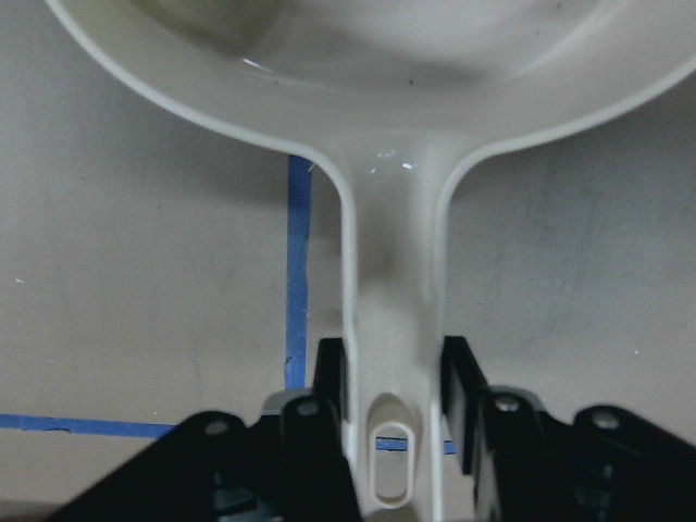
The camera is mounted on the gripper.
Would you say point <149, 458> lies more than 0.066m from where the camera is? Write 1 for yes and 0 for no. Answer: 1
